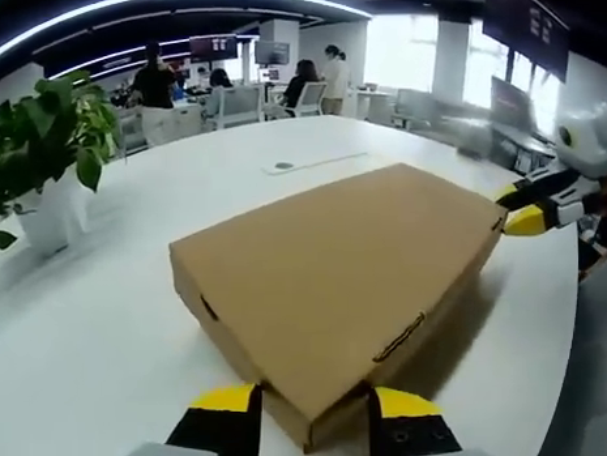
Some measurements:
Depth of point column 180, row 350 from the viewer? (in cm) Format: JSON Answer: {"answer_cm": 20.6}
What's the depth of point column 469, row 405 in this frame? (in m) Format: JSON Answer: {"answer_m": 0.153}
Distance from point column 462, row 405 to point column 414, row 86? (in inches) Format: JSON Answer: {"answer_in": 200.1}
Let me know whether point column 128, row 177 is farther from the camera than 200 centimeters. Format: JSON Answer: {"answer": false}
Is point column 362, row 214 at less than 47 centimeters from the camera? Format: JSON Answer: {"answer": true}
